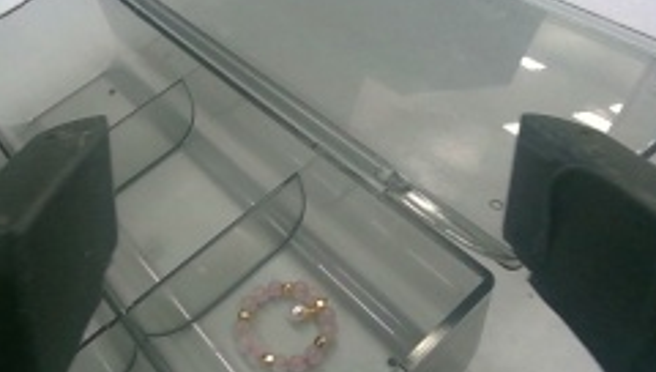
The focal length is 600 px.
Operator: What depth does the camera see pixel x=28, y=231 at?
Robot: 6.7 centimeters
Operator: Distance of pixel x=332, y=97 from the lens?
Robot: 21.3 centimeters
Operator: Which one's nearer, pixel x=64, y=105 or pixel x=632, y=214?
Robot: Pixel x=632, y=214
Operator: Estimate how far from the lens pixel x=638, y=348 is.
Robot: 7.7 centimeters
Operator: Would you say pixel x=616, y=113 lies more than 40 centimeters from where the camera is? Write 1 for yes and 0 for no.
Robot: 0
